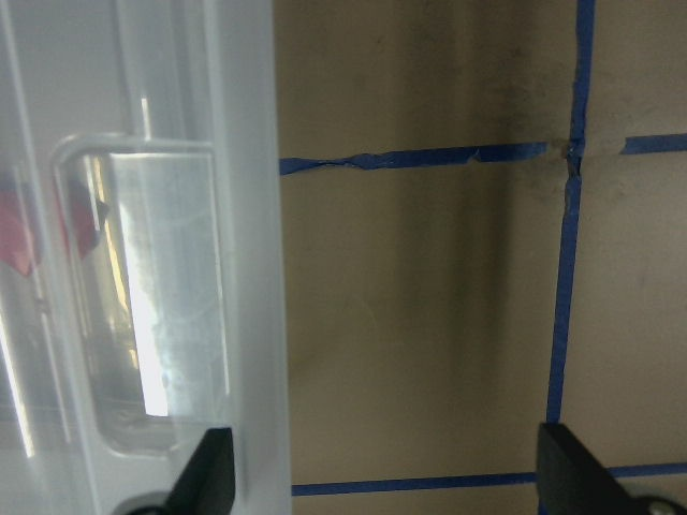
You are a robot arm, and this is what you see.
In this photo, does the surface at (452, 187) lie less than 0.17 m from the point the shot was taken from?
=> No
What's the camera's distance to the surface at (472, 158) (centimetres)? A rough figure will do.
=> Approximately 30 cm
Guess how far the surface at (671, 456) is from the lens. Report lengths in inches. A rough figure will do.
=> Approximately 14 in
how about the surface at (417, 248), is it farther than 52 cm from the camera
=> No
